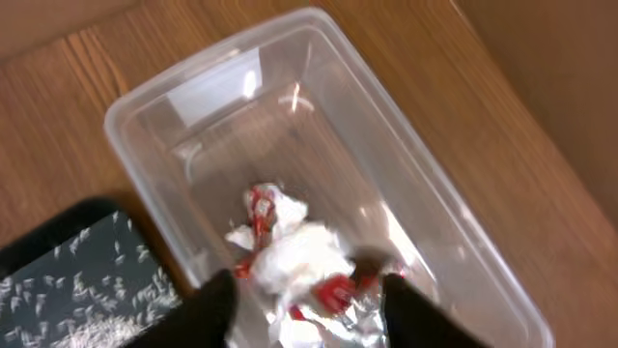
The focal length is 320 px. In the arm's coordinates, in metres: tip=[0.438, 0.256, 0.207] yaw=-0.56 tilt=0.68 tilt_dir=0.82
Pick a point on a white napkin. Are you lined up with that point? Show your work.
White napkin: pixel (299, 256)
Going straight down, the gripper lands at: (277, 258)
Offset right in the image ≈ 0.018 m
Offset up in the image ≈ 0.002 m
Image right, in the arm's axes = (cos(yaw), sin(yaw)) = (cos(-0.56), sin(-0.56)) = (0.847, -0.531)
Image up, in the arm's axes = (-sin(yaw), cos(yaw)) = (0.531, 0.847)
Move = offset right × image right + offset up × image up = 0.018 × (0.847, -0.531) + 0.002 × (0.531, 0.847) = (0.016, -0.008) m
New position = tip + move = (0.438, 0.256) + (0.016, -0.008) = (0.454, 0.248) m
Length of the move = √(0.016² + (-0.008)²) = 0.018 m
Lined up (within 0.02 m)? 0.018 < 0.02, so yes
